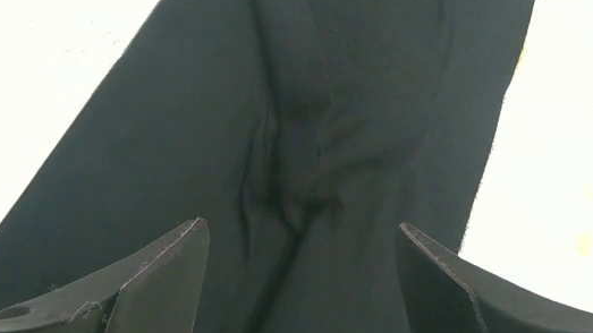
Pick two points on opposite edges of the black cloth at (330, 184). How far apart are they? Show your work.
Actual span: about 25.1 cm
Edge pixels: (89, 102), (462, 229)
Apparent span = sqrt((462 - 89)^2 + (229 - 102)^2) = 394 px
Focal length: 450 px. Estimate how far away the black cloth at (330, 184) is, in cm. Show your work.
Depth = focal length * actual span / apparent span = 450 * 25.1 / 394 = 28.7 cm
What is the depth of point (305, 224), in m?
0.27
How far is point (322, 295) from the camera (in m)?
0.27
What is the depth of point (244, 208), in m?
0.25
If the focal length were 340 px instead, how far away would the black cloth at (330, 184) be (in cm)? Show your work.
Depth = focal length * actual span / apparent span = 340 * 25.1 / 394 = 21.7 cm
